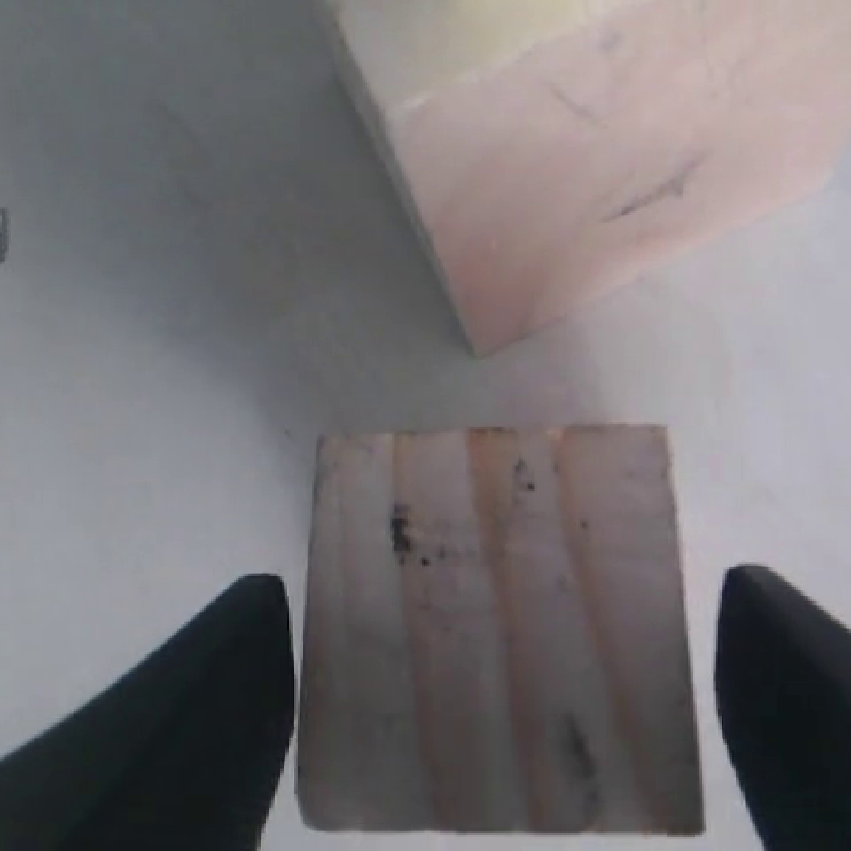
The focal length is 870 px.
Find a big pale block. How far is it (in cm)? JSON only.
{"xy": [499, 683], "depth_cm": 10.9}
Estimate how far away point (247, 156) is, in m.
0.20
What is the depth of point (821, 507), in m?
0.16
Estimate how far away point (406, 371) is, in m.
0.18
